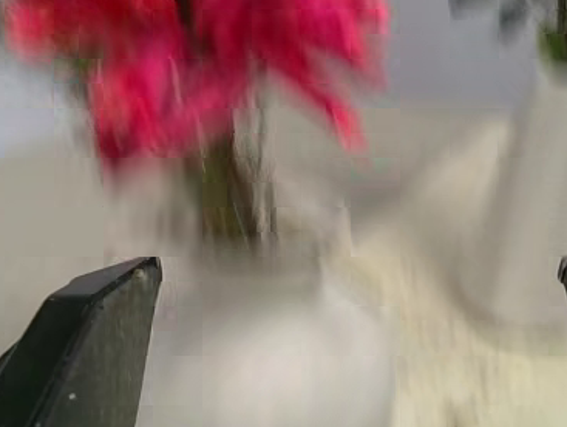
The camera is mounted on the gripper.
Estimate the camera's range to point (81, 415). In metres, please. Format: JSON -> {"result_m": 0.069}
Which sits in front relative to the camera, point (141, 317) or point (226, 211)? Format: JSON -> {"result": "point (141, 317)"}
In three-dimensional space, how far apart are point (527, 209) and point (379, 280) in metres? Format: JSON -> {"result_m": 0.093}
I want to know how far point (527, 209) is from the camera. In metres, please. Format: JSON -> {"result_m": 0.318}
